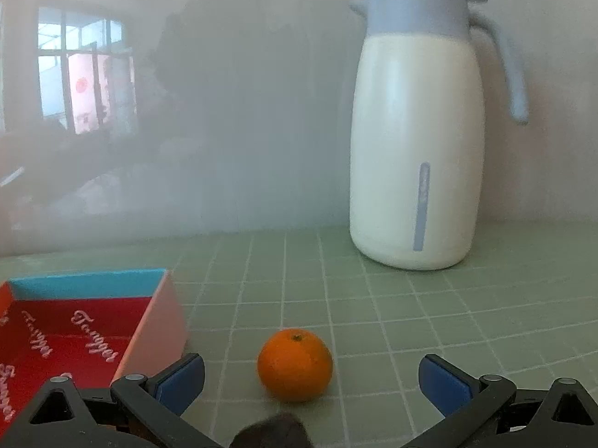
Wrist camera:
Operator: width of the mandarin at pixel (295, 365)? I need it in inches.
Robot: 1.6 in
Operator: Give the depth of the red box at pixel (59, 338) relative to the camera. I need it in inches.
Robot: 9.0 in
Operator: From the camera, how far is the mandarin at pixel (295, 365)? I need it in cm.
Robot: 17.4 cm
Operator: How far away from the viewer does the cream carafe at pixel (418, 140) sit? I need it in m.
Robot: 0.253 m
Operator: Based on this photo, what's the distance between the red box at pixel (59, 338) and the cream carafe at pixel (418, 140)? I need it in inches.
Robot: 13.3 in
